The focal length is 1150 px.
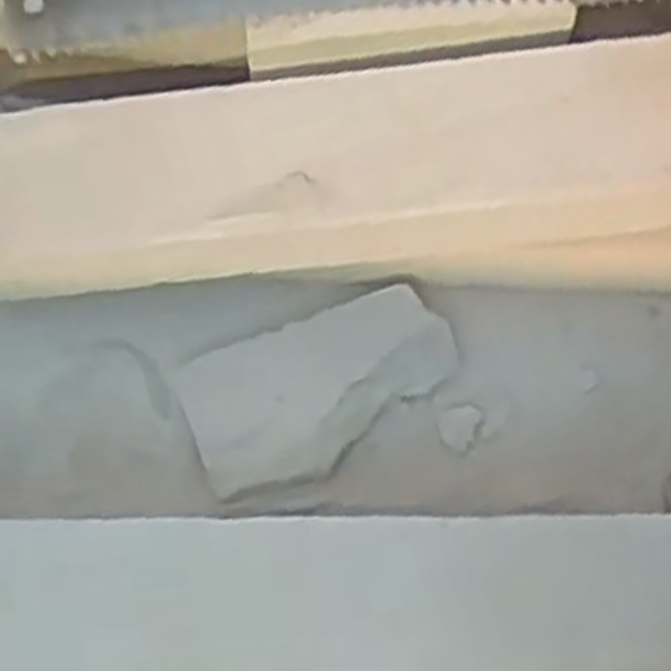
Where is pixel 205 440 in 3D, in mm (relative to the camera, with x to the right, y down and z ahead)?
(-77, 62, 673)

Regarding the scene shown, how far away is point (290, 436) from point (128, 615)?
16.6 centimetres

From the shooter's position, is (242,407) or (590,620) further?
(242,407)

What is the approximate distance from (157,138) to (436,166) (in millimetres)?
161

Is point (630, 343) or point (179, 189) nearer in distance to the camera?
point (179, 189)

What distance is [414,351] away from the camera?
700 mm

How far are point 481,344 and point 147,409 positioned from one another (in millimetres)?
211

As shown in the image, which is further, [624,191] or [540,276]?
[540,276]

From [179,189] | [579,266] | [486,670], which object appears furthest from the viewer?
[579,266]

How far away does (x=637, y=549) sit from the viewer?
0.567m

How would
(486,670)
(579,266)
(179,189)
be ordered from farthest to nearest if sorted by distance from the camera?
1. (579,266)
2. (179,189)
3. (486,670)

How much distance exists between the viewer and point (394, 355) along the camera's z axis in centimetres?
69.5

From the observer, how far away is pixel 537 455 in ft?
2.280

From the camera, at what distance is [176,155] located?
0.651 metres

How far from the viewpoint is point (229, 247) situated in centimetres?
66.4

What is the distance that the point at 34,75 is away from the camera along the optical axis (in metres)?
0.793

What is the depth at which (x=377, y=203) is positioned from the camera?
639mm

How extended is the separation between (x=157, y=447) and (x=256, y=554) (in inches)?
6.36

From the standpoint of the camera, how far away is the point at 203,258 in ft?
2.202

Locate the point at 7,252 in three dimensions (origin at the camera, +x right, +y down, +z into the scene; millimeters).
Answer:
(-189, -48, 663)

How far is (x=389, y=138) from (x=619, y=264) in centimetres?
16.6

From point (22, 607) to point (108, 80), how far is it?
40.1 centimetres

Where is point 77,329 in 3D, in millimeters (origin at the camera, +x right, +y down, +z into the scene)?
(-163, -4, 724)
